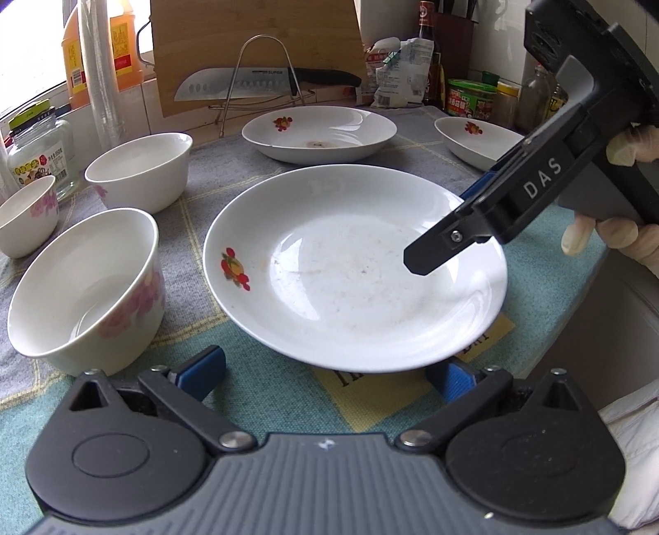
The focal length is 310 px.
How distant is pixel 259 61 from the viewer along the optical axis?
1.202 ft

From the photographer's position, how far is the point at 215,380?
124mm

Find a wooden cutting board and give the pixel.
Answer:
(257,16)

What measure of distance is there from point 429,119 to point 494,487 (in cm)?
55.5

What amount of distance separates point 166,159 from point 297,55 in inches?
11.23

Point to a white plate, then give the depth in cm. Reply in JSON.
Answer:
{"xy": [354, 268], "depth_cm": 18.5}

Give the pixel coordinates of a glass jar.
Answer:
(41,148)

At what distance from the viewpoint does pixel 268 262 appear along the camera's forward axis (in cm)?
18.6

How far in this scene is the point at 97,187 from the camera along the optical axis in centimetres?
19.2

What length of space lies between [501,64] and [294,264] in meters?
0.670

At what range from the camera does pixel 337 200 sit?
22.8 centimetres

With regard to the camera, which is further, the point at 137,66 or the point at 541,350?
the point at 137,66

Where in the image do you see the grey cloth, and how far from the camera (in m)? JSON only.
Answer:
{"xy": [205, 197], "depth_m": 0.265}

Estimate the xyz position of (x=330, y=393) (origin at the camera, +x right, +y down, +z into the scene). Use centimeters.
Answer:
(0.2, 5.4, 13.5)

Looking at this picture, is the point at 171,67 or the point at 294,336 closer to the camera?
the point at 294,336

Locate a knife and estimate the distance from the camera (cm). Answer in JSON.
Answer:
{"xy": [246, 84], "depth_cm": 37.0}

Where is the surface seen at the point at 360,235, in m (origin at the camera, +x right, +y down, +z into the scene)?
(0.024, -0.028, 0.208)

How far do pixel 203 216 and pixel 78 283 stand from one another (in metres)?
0.121

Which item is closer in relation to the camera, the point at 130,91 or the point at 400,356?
the point at 400,356

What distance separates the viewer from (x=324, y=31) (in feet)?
1.278

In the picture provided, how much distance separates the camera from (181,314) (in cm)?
16.7

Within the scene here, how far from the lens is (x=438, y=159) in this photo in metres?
0.334
